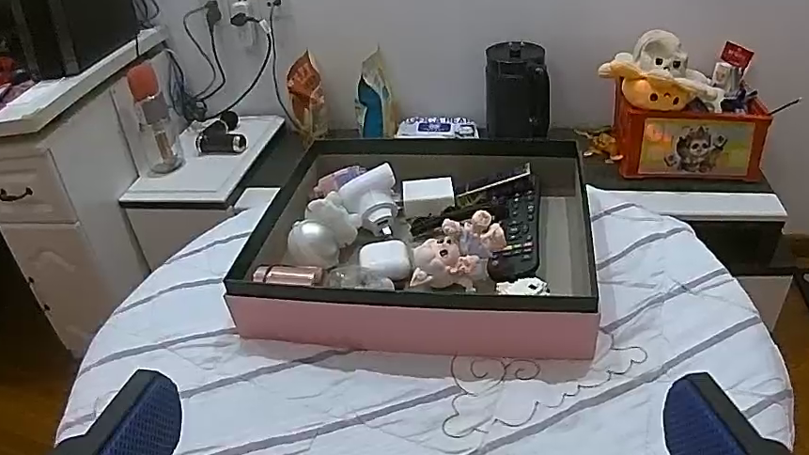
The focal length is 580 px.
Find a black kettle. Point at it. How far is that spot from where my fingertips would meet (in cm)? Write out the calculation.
Where the fingertips would meet: pixel (423, 374), depth ≈ 12.9 cm
Black kettle: pixel (517, 89), depth ≈ 121.3 cm
Ahead = object depth - fingertip depth = 121.3 - 12.9 = 108.4 cm
Right of the fingertips ≈ 21.0 cm
Down from the fingertips ≈ -30.3 cm
Distance = √(ahead² + right² + down²) = √(108.4² + 21.0² + (-30.3)²) = 114.5 cm
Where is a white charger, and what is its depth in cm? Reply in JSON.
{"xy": [427, 193], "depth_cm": 56.5}
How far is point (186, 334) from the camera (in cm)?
45.9
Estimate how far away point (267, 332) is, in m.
0.447
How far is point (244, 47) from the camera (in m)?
1.395
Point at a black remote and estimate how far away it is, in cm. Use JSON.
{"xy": [517, 230], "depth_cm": 51.4}
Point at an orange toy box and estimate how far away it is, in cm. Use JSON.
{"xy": [693, 136], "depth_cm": 110.6}
